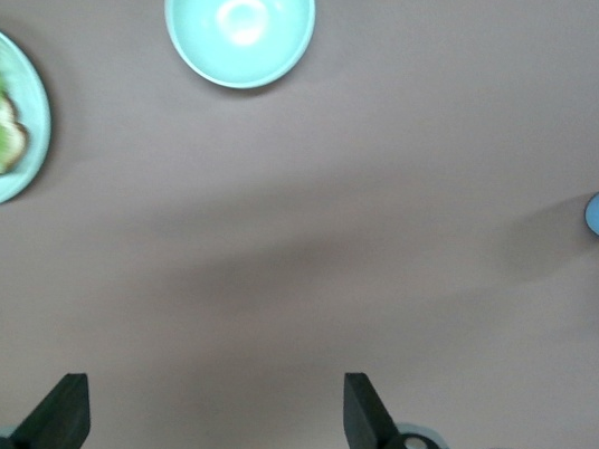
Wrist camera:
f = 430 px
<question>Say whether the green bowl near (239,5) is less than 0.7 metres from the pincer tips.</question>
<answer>Yes</answer>
